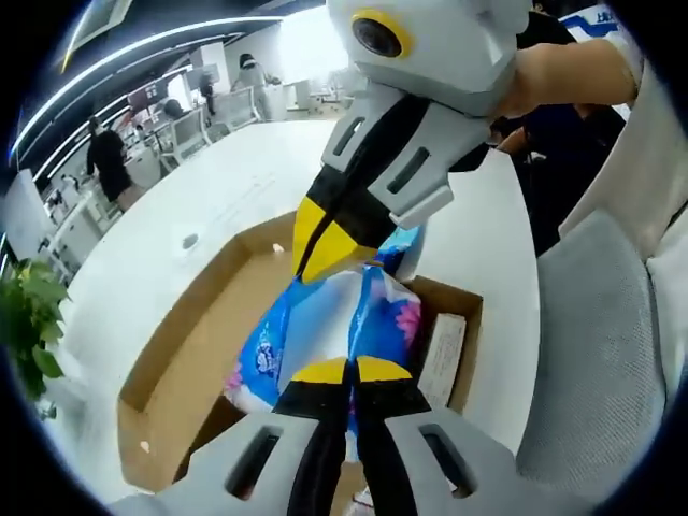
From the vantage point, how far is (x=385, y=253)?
0.259 meters

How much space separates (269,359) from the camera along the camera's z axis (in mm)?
118

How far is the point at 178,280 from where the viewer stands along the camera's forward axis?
30.6 centimetres

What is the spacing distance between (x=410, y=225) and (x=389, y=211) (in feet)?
0.038

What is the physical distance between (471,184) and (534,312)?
12.24 inches

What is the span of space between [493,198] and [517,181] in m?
0.162

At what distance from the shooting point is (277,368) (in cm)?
11.7

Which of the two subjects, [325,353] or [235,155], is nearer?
[325,353]

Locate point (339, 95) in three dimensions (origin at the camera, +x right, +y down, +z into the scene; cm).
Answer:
(-25.3, -318.7, 367.0)

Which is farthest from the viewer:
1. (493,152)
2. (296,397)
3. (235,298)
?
(493,152)

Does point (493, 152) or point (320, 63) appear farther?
point (320, 63)

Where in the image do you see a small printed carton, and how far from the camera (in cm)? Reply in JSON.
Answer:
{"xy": [443, 358], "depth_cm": 15.7}

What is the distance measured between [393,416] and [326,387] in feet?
0.101

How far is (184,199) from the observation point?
0.489 m

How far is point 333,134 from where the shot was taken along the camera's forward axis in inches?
4.74

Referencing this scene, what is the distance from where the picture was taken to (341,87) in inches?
139.73

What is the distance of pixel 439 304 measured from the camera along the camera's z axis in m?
0.187

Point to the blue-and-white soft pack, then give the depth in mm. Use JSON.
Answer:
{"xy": [323, 328], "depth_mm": 136}

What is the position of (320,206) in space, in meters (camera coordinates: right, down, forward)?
(-0.017, -0.027, 0.121)

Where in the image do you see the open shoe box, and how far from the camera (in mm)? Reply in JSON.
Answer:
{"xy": [188, 376], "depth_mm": 183}
